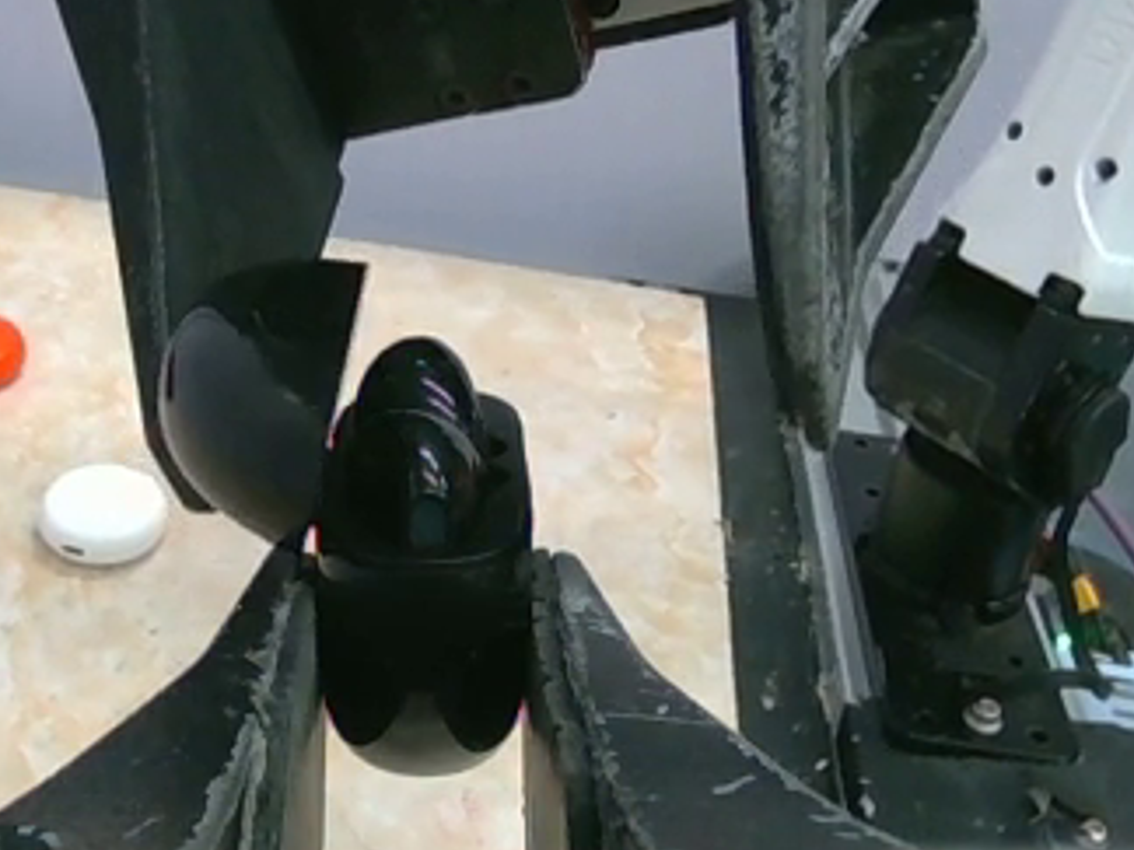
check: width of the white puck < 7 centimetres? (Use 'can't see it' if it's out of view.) yes
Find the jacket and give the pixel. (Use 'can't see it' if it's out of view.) can't see it
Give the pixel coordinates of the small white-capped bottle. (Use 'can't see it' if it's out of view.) can't see it
